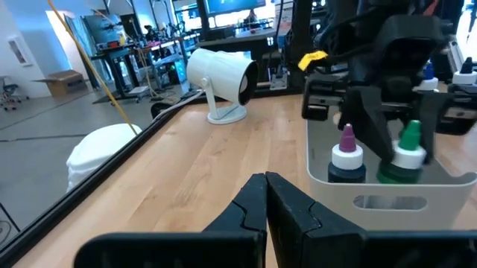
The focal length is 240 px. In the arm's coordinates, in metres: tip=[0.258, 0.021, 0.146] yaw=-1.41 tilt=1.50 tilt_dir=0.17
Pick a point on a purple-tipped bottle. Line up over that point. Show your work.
Purple-tipped bottle: at (346, 155)
Going straight down, the gripper lands: below the picture
Gap right in the picture ≈ 0.084 m
Gap up in the picture ≈ 0.113 m
Picture right, in the arm's axes = (cos(yaw), sin(yaw)) = (cos(-1.41), sin(-1.41)) = (0.160, -0.987)
Picture up, in the arm's axes = (-sin(yaw), cos(yaw)) = (0.987, 0.160)
Move = gap right · picture right + gap up · picture up = 0.084 · (0.160, -0.987) + 0.113 · (0.987, 0.160) = (0.125, -0.065) m
Target = tip + move = (0.258, 0.021) + (0.125, -0.065) = (0.383, -0.044) m
Length of the move = √(0.125² + (-0.065)²) = 0.141 m
Lined up already (within 0.02 m)? 0.141 ≥ 0.02, so no
